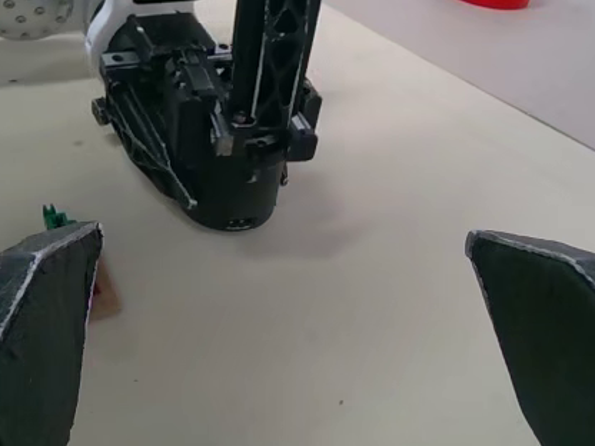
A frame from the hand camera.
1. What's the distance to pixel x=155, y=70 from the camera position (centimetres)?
26.7 cm
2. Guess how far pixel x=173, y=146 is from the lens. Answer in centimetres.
23.4 cm
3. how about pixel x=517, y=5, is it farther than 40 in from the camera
no
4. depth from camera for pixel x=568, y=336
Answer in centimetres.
8.0 cm
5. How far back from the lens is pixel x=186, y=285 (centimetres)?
22.9 cm
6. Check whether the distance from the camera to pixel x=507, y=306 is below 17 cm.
yes
